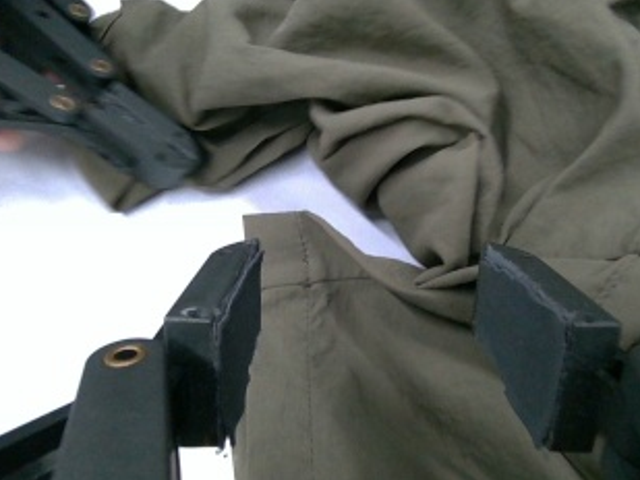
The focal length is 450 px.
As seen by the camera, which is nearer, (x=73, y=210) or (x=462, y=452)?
(x=462, y=452)

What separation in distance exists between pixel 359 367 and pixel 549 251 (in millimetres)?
66

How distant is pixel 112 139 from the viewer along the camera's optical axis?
0.549 feet

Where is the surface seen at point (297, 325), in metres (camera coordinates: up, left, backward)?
(-0.028, 0.007, -0.144)

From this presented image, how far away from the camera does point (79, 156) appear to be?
0.211m

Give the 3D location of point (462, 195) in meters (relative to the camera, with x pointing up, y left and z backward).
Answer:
(0.015, -0.047, -0.147)

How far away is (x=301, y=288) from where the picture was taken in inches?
6.00

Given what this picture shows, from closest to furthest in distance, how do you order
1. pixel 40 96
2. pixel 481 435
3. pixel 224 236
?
pixel 481 435 → pixel 40 96 → pixel 224 236

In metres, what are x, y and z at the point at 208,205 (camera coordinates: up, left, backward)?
(0.015, 0.048, -0.194)

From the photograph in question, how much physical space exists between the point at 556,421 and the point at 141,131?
15.9 centimetres

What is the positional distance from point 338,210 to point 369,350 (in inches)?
2.69

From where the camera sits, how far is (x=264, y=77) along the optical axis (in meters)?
0.164

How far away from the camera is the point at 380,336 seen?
136 mm

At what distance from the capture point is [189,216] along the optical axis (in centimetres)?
19.2

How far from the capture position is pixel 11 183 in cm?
21.3

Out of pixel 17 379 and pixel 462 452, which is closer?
pixel 462 452

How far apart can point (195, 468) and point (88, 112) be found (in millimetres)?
124

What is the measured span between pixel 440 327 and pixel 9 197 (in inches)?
7.86

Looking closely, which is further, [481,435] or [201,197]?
[201,197]

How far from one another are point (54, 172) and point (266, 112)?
0.356 ft

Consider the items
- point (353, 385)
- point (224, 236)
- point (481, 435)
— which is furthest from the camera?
point (224, 236)

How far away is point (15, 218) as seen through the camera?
20.0cm

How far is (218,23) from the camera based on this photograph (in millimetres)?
175
